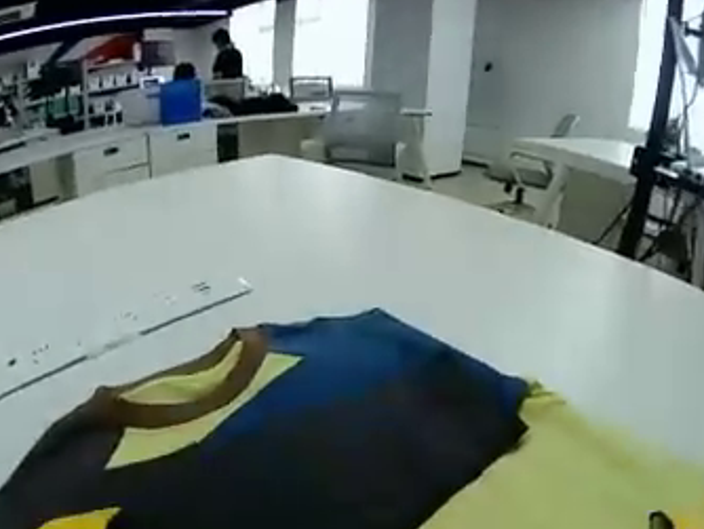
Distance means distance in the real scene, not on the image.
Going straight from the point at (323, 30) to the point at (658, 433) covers 638 cm.
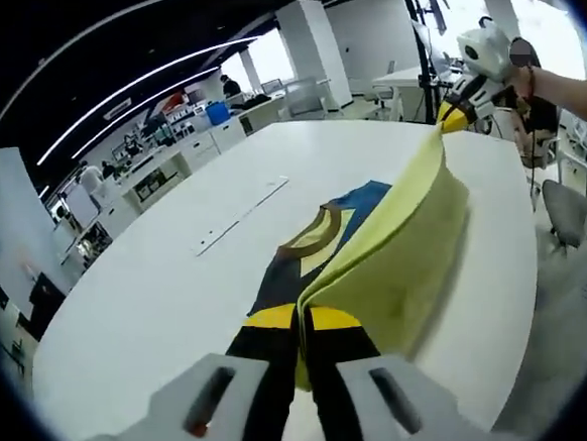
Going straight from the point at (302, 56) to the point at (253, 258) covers 480 cm.
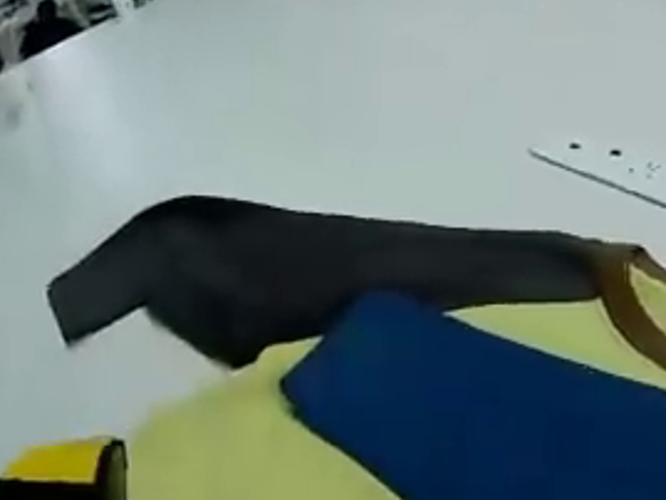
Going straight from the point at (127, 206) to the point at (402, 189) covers 25 cm.
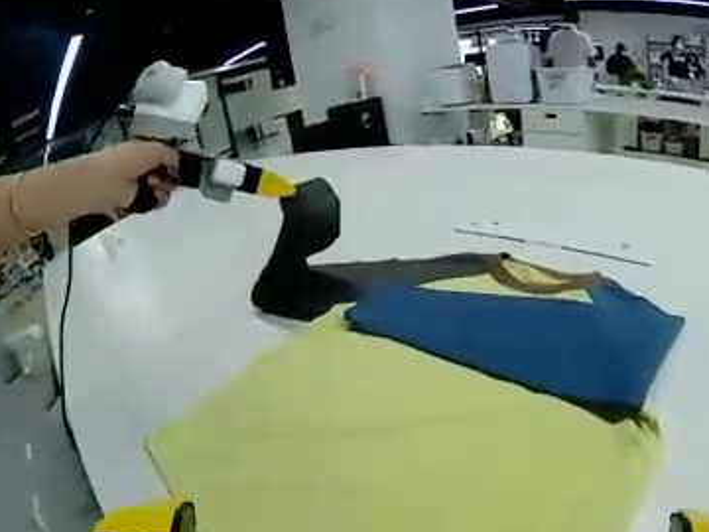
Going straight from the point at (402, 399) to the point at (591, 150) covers 240 cm.
